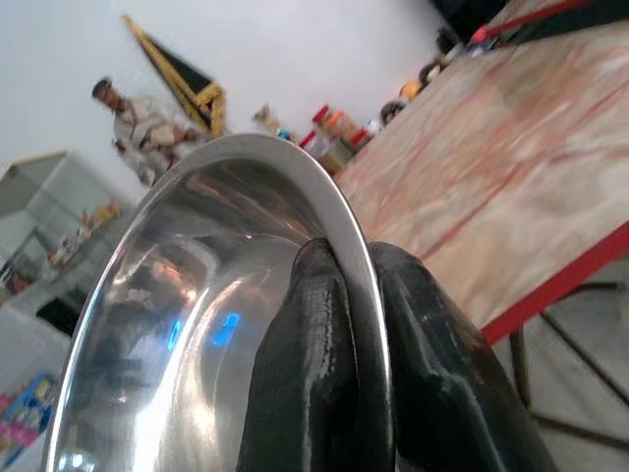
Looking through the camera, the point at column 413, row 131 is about 98.3 cm away.
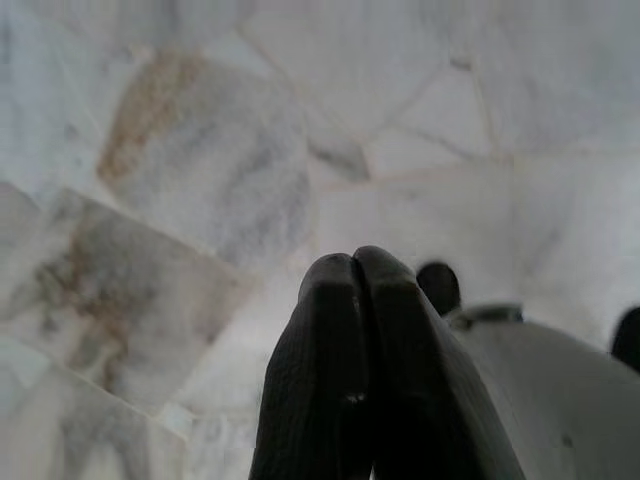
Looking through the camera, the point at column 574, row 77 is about 61.9 cm away.
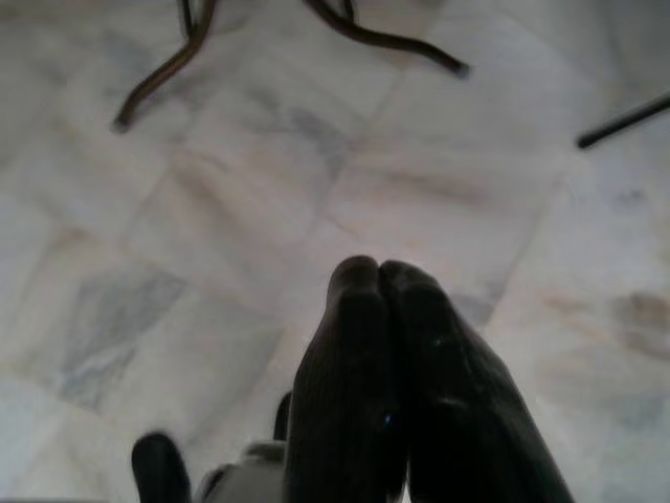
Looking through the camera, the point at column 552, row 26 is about 85.0 cm away.
